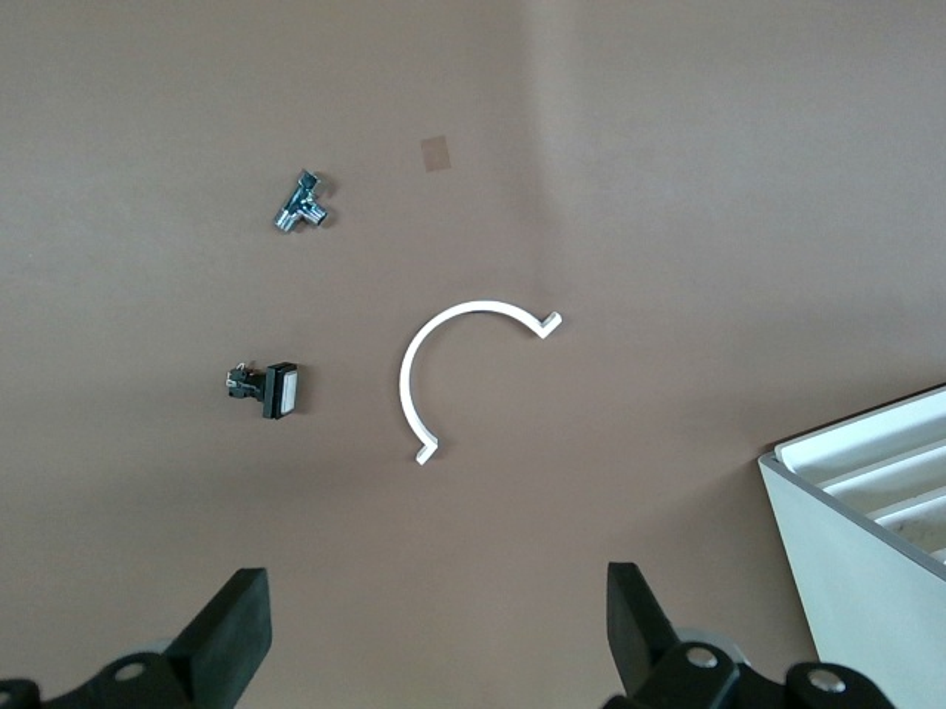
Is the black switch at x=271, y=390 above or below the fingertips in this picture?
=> above
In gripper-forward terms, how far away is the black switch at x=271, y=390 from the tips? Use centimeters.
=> 37.5
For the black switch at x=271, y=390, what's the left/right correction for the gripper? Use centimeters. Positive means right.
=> -18.5
